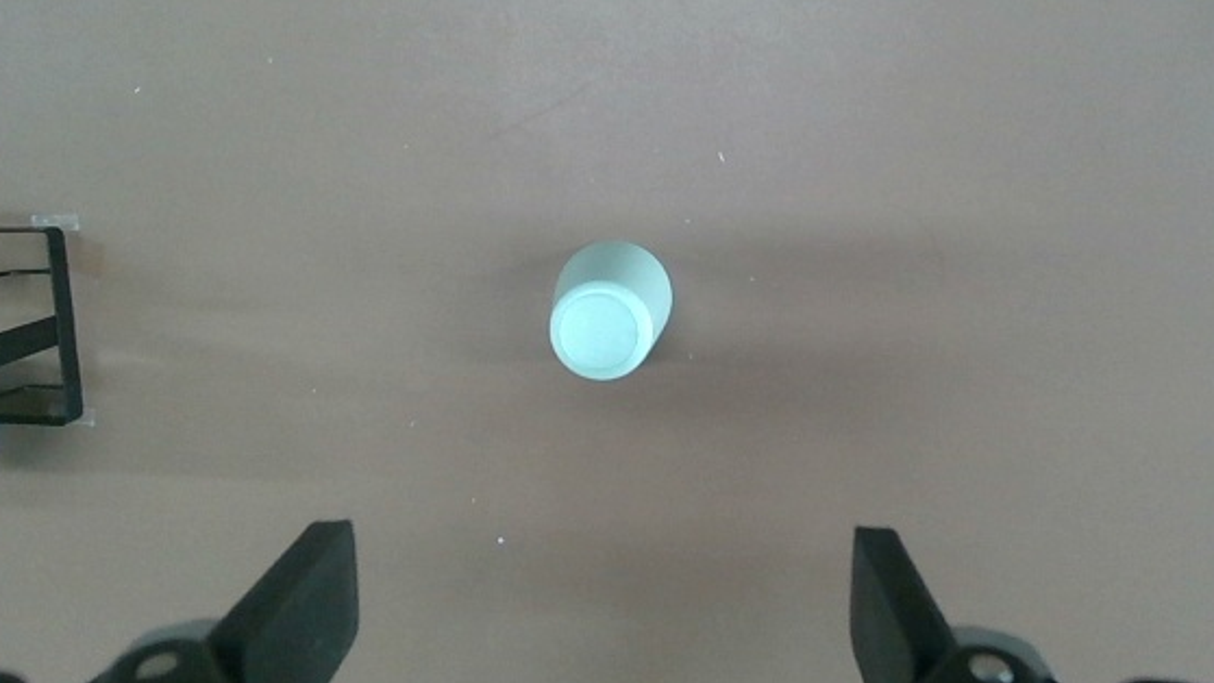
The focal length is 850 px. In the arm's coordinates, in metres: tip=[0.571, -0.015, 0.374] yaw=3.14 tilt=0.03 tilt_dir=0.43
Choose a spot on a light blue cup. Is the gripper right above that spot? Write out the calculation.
Light blue cup: pixel (612, 303)
Spot straight below the gripper: (663, 257)
Offset right in the picture: about -0.026 m
Offset up in the picture: about -0.012 m
Picture right, in the arm's axes = (cos(yaw), sin(yaw)) = (cos(3.14), sin(3.14)) = (-1.000, 0.002)
Picture up, in the arm's axes = (-sin(yaw), cos(yaw)) = (-0.002, -1.000)
Move = offset right * picture right + offset up * picture up = -0.026 * (-1.000, 0.002) + (-0.012) * (-0.002, -1.000) = (0.026, 0.012) m
Target = tip + move = (0.571, -0.015) + (0.026, 0.012) = (0.597, -0.003) m
Length of the move = sqrt(0.026^2 + 0.012^2) = 0.029 m
Lined up (within 0.02 m)? 0.029 >= 0.02, so no
